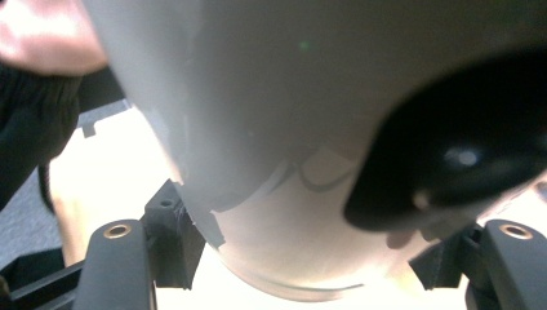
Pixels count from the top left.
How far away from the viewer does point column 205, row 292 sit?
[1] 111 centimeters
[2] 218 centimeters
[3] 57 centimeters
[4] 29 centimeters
[4] 29 centimeters
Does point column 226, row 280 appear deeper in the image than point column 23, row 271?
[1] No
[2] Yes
[1] No
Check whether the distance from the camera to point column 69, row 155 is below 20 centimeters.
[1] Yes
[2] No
[2] No
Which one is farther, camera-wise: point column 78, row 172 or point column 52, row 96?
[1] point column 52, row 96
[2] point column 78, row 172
[2] point column 78, row 172
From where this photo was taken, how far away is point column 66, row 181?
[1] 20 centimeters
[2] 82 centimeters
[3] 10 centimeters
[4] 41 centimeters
[4] 41 centimeters
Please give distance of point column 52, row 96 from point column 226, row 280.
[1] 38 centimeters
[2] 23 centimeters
[2] 23 centimeters
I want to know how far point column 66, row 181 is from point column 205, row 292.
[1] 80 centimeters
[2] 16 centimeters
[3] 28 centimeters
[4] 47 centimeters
[3] 28 centimeters
